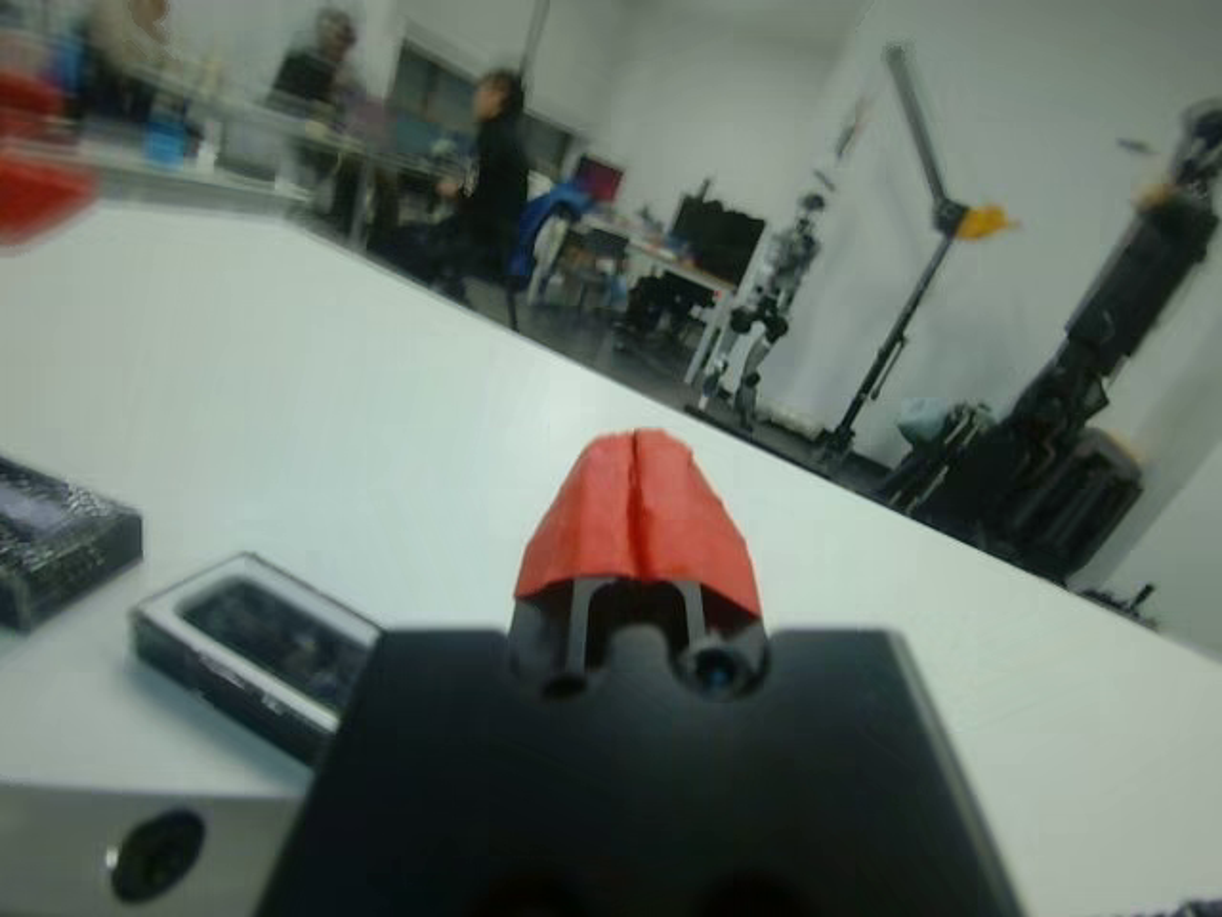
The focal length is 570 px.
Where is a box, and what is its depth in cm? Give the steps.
Position in the image: (256, 642)
Edges: (213, 703), (292, 577)
Apparent size = sqrt((292 - 213)^2 + (703 - 577)^2) = 149 px
Real size: about 5.3 cm
Distance = focal length * real size / apparent size = 570 * 5.3 / 149 = 20.3 cm
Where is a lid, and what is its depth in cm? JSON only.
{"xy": [56, 537], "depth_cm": 20.3}
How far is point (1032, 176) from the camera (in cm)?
263.0
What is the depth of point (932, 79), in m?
2.689
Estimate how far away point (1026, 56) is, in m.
2.524
